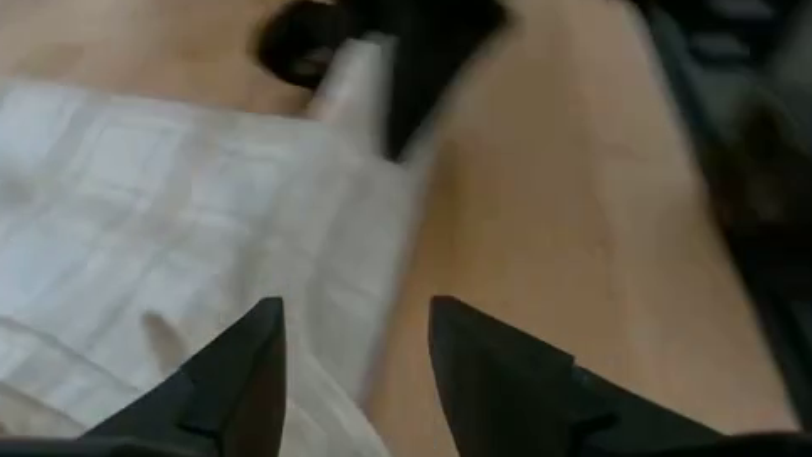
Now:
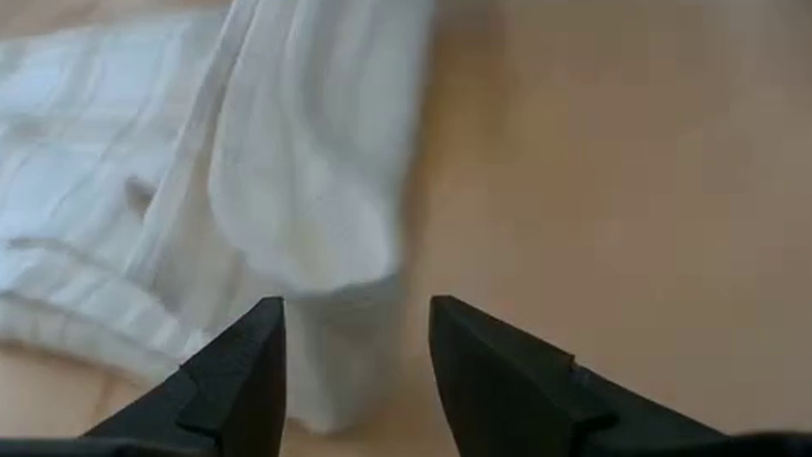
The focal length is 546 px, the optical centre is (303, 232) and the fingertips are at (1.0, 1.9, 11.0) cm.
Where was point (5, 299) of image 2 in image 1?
out of view
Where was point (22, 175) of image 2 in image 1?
[9, 244]
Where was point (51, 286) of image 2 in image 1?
[45, 384]
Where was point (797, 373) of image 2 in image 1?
out of view
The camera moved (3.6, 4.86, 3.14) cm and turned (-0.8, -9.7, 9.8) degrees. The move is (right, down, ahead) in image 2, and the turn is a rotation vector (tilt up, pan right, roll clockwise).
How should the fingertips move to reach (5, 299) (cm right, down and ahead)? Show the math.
Same point in image 1: out of view, so can't triangulate
Depth ≈ 20.3 cm
Right of the camera = (x − centre x) × depth / focal length = (5 − 303) × 20.3 / 546 = -11.1 cm
Down from the camera = (y − centre y) × depth / focal length = (299 − 232) × 20.3 / 546 = 2.5 cm
Offset = (right, down, depth) − fingertips = (-11.1, 2.5, 20.3) − (1.0, 1.9, 11.0) = (-12.1, 0.6, 9.3) cm
Between the fingers? no
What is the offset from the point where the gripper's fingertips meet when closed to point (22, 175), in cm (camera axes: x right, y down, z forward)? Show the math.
Same point in image 1: (9, 244)
Lens distortion: small
Without the rotation = (9, 244) rotated by (0.8, 9.7, -9.8) degrees = (124, 275)
Disparity in x = 124 − 22 = 102 px
Pixels from centre = 124 − 303 = -179 px
Depth = (focal length × move right − pixels from centre × move ahead) / disparity = (546 × 3.6 − (-179) × 3.14) / 102 = (1965.6 − (-562.06)) / 102 = 2527.66 / 102 = 24.8 cm
Right of the camera = (x − centre x) × depth / focal length = (22 − 303) × 24.8 / 546 = -12.8 cm
Down from the camera = (y − centre y) × depth / focal length = (175 − 232) × 24.8 / 546 = -2.6 cm
Offset = (right, down, depth) − fingertips = (-12.8, -2.6, 24.8) − (1.0, 1.9, 11.0) = (-13.8, -4.5, 13.8) cm
Between the fingers? no
